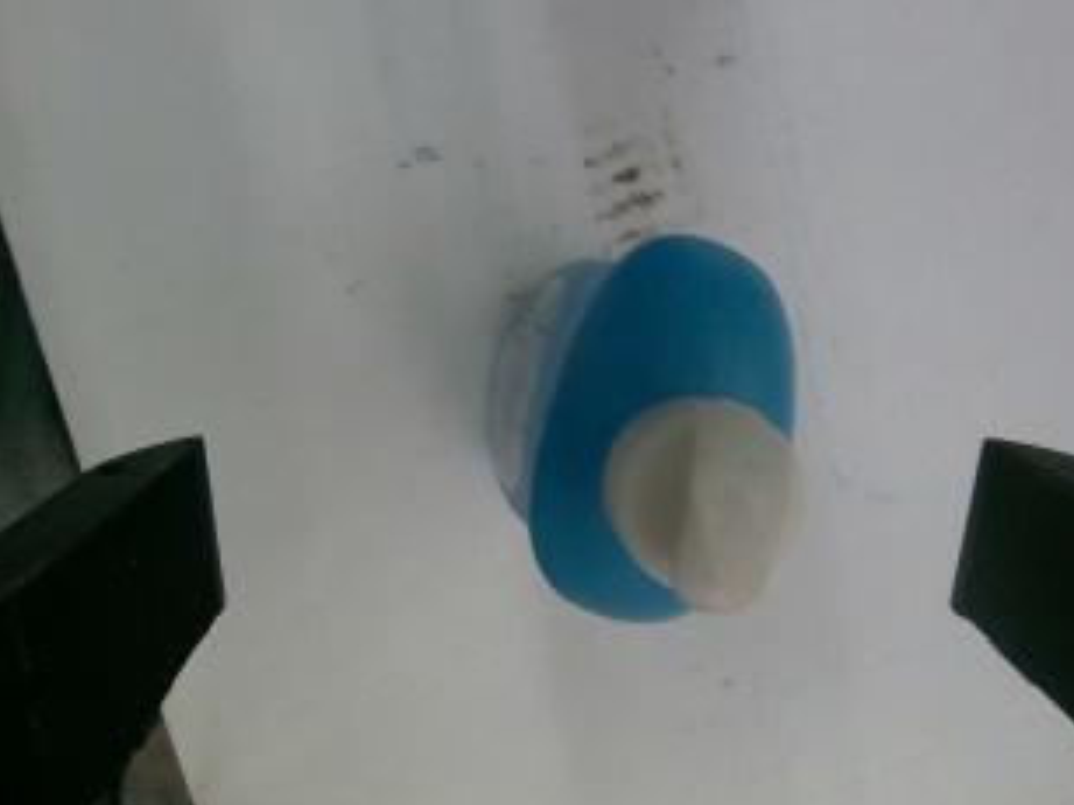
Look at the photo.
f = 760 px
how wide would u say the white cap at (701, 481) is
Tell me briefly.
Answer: It's about 32 millimetres across.
